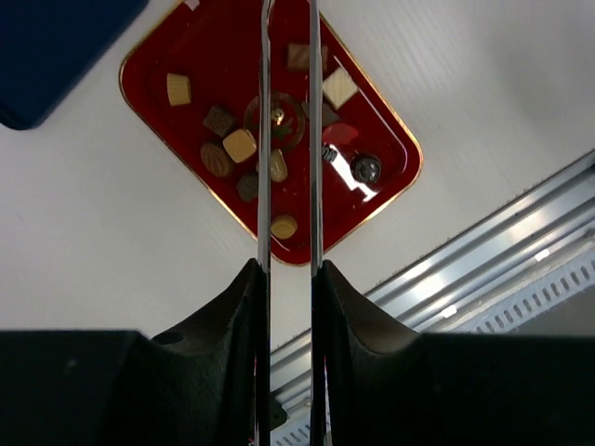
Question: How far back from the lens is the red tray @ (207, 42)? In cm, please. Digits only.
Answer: 30.7

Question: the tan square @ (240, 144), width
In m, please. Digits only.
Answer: 0.026

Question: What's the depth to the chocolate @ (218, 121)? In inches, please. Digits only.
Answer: 12.3

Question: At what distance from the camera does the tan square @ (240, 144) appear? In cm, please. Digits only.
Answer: 32.2

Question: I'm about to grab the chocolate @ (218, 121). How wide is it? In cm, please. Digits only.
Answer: 2.3

